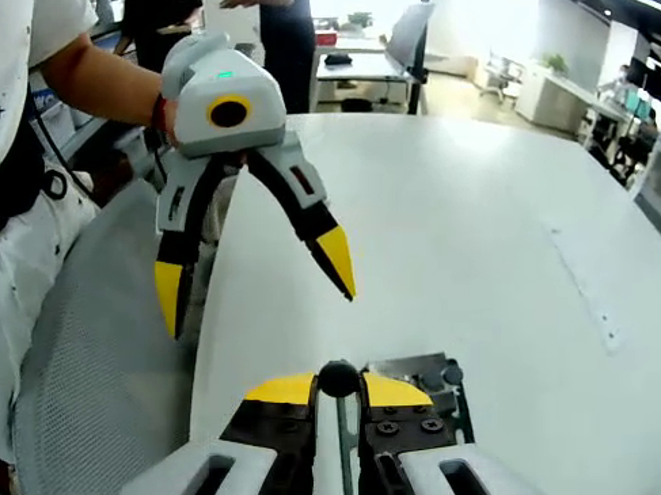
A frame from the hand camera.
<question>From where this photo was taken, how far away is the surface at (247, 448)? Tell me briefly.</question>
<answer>It's about 5.7 cm away.</answer>
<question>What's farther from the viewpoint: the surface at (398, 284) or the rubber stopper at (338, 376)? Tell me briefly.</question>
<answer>The surface at (398, 284) is further away.</answer>
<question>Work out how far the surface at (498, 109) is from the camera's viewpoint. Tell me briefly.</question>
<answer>I'd say 314.0 cm.</answer>
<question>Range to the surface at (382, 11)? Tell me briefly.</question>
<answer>Close to 298.8 cm.</answer>
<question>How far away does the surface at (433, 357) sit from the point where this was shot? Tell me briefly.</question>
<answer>Somewhere near 25.8 cm.</answer>
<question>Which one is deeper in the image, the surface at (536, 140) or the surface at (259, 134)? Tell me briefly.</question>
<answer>The surface at (536, 140) is the farther one.</answer>
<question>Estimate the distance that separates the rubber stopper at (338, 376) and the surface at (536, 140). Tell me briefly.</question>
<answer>They're about 102.5 cm apart.</answer>
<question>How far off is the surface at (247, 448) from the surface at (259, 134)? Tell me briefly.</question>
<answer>It's about 17.7 cm.</answer>
